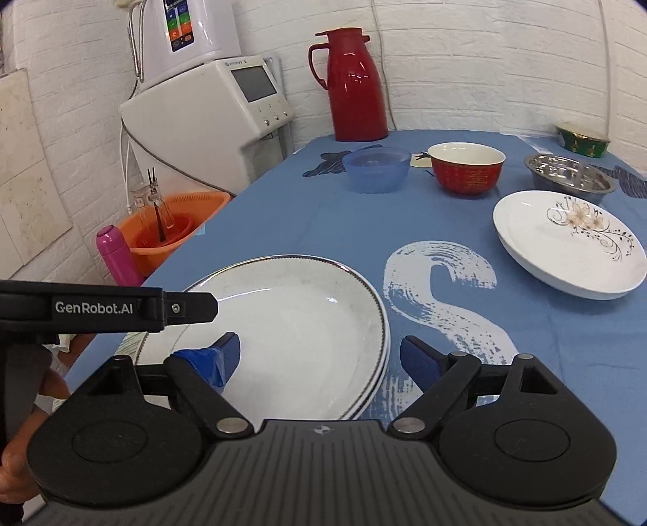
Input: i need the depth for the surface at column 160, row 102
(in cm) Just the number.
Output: 63
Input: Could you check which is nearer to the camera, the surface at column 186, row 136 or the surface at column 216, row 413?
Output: surface at column 216, row 413
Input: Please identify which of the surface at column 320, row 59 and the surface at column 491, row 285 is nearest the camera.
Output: surface at column 491, row 285
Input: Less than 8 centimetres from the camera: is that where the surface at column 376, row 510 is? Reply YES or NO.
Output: YES
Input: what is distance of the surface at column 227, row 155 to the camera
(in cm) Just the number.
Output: 69
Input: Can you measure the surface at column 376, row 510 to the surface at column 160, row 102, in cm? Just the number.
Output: 87
